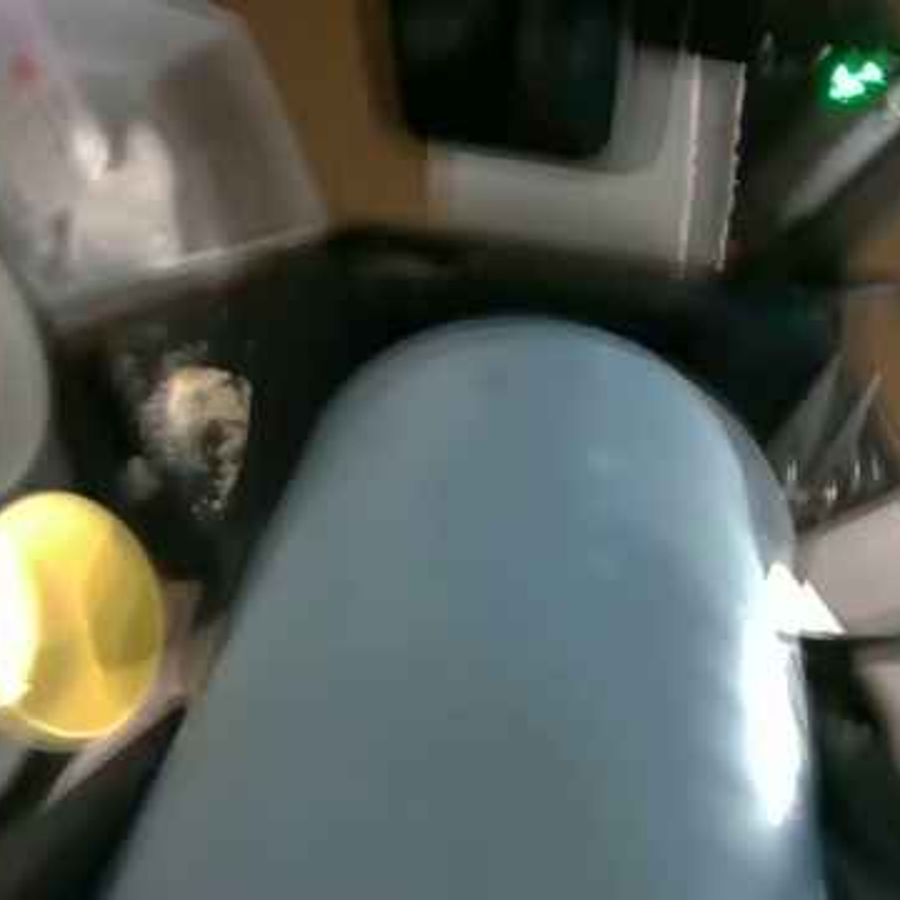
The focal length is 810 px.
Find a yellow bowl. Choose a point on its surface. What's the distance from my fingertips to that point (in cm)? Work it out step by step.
Where the fingertips would meet: at (480, 739), depth ~ 9.5 cm
Yellow bowl: at (41, 613), depth ~ 42.9 cm
Ahead = object depth - fingertip depth = 42.9 - 9.5 = 33.4 cm
Right of the fingertips ~ -23.7 cm
Down from the fingertips ~ 5.2 cm
Straight-line distance = sqrt(ahead**2 + right**2 + down**2) = sqrt(33.4**2 + (-23.7)**2 + 5.2**2) = 41.3 cm
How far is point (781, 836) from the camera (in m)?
0.068
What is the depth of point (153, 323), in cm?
60.4
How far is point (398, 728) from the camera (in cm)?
6.9
